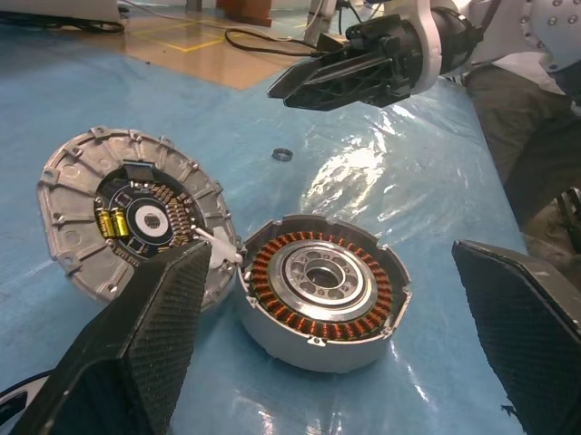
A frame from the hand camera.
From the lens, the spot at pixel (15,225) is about 21.9 centimeters away.
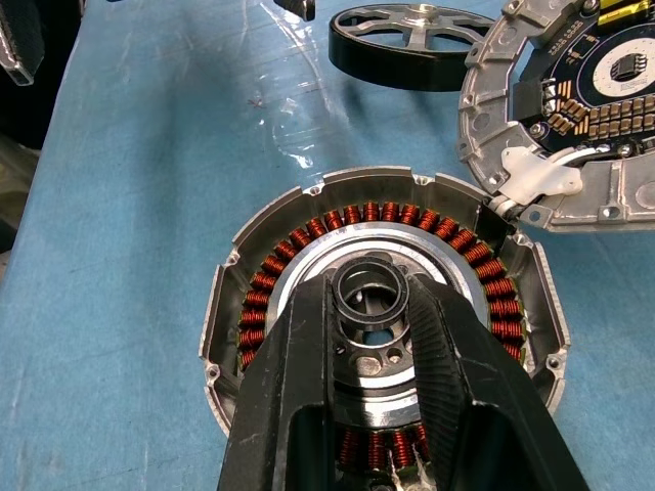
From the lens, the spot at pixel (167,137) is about 21.4 centimeters away.
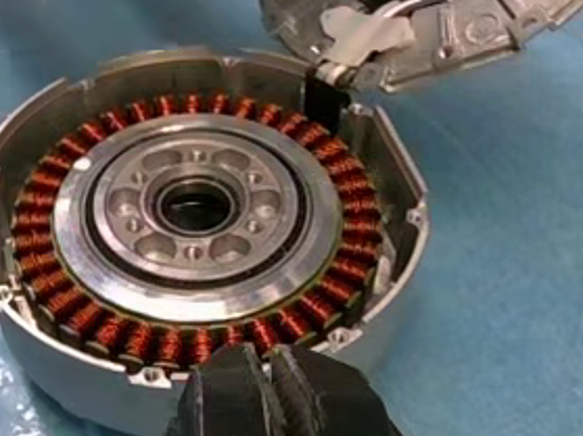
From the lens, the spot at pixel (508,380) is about 18.4 centimeters away.
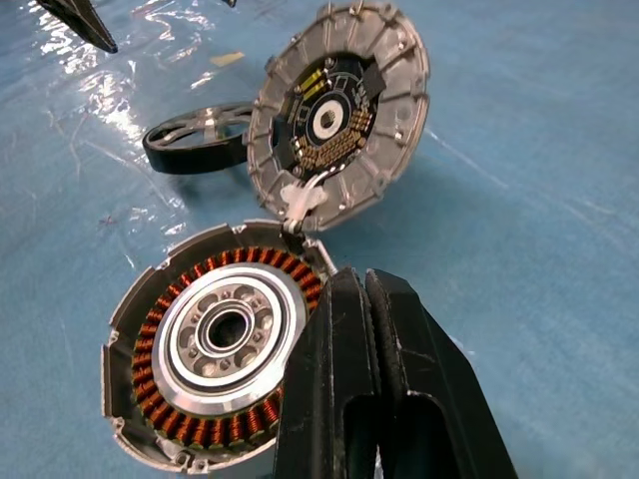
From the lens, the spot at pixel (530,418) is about 13.0 centimeters away.
